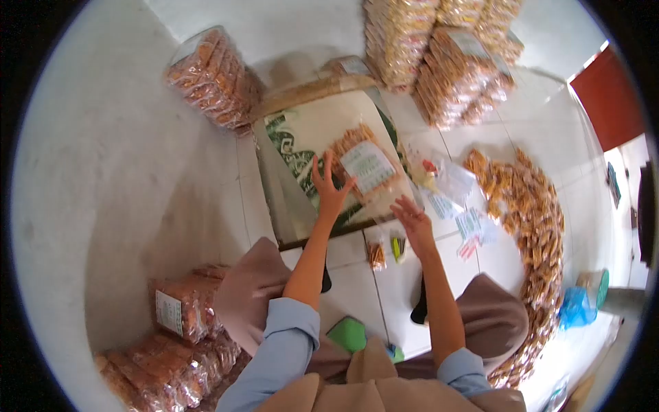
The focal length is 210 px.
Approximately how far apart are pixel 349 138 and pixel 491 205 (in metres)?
0.604

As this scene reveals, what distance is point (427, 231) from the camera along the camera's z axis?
414mm

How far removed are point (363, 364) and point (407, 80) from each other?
0.895m

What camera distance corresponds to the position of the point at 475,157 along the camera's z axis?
0.652 m

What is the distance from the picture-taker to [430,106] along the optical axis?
0.610m

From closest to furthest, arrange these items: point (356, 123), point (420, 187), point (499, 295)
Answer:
point (499, 295)
point (356, 123)
point (420, 187)

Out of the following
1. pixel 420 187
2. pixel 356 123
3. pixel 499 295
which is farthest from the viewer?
pixel 420 187

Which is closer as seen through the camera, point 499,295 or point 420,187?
point 499,295

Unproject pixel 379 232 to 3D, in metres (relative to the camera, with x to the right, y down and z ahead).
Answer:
(0.152, 0.059, 0.672)

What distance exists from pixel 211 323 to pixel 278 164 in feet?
1.502

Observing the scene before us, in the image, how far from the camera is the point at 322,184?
46.7 cm

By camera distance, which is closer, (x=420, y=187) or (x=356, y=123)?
(x=356, y=123)

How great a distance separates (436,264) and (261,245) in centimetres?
37.6

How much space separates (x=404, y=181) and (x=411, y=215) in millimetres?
102

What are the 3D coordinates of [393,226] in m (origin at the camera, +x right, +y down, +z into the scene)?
(0.200, 0.040, 0.668)

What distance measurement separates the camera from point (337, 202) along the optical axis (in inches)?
17.47

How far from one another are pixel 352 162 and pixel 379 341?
439 millimetres

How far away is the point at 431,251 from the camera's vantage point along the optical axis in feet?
1.270

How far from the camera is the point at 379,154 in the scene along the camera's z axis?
0.466m

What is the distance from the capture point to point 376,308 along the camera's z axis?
64.7 centimetres

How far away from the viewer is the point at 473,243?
2.111ft

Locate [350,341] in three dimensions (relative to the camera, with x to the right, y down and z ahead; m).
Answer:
(0.049, 0.348, 0.500)
